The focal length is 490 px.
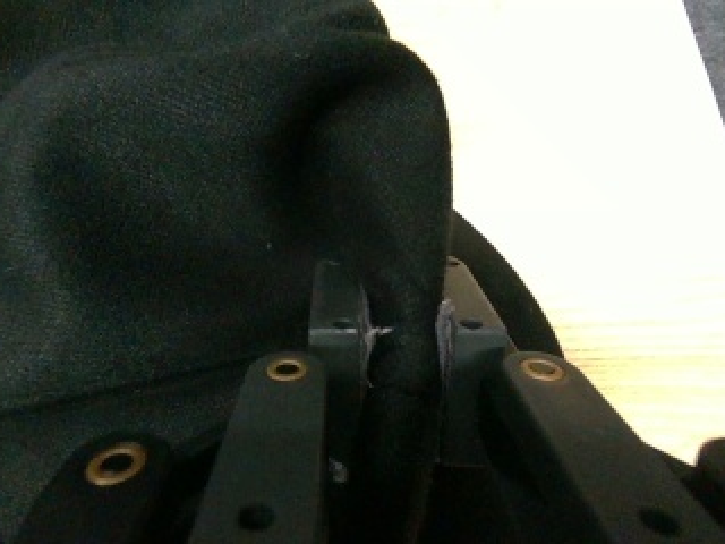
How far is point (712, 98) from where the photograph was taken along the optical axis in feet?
0.569

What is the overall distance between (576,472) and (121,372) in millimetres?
109

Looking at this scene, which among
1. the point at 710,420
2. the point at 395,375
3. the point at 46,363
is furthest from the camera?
the point at 710,420

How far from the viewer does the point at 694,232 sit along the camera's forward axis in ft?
0.532

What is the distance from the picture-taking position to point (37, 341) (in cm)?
12.0

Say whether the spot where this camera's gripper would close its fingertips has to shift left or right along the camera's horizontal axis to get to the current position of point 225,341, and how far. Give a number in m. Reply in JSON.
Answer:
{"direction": "left", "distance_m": 0.040}

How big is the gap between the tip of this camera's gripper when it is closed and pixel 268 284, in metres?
0.033

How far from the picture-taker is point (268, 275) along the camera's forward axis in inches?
5.09

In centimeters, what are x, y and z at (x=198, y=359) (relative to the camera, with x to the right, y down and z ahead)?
(-4.4, 2.3, 12.9)

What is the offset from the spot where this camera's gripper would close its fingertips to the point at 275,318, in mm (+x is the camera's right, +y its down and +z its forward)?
(-27, 6, 21)

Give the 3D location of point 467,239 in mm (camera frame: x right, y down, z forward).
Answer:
(31, -10, 147)

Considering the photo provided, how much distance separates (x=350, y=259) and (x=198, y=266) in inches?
1.64

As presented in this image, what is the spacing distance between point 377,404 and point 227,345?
0.199 feet

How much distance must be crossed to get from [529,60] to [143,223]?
0.149m

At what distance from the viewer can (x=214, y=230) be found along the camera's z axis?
0.385ft

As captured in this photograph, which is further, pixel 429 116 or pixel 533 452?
pixel 429 116

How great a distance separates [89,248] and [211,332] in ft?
0.120

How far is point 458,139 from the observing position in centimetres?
17.9

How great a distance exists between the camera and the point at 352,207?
0.100 metres

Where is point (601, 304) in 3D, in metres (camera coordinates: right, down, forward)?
(0.075, 0.010, 0.159)

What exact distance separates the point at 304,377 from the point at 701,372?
13.6cm

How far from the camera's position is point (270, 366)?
0.249ft

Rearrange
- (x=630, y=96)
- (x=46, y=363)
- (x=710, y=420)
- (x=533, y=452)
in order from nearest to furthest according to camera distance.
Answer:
(x=533, y=452) → (x=46, y=363) → (x=710, y=420) → (x=630, y=96)

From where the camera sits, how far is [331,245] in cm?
11.7

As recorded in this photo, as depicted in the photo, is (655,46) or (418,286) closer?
(418,286)

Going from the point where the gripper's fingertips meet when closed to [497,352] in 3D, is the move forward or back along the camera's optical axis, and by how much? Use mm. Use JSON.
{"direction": "back", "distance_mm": 31}
